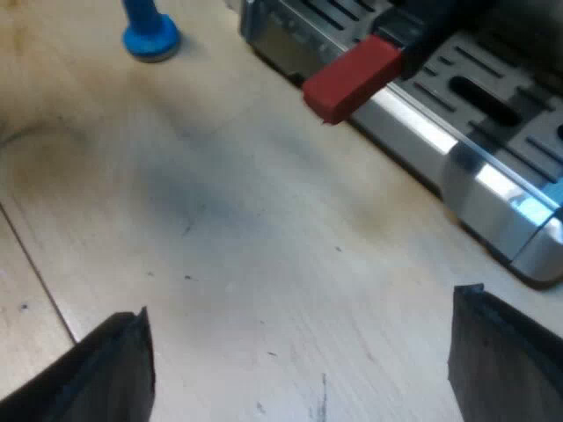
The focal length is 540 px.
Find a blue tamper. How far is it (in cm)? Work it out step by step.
Position in the image: (148, 32)
Endpoints: (123, 31), (179, 31)
Size in the image = 179 - 123 = 56 px
Physical size ≈ 4.9 cm
Depth = focal length × physical size / size in the image = 540 × 4.9 / 56 = 47.2 cm
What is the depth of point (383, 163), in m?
0.409
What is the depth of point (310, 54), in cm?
40.8
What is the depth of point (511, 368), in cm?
8.7
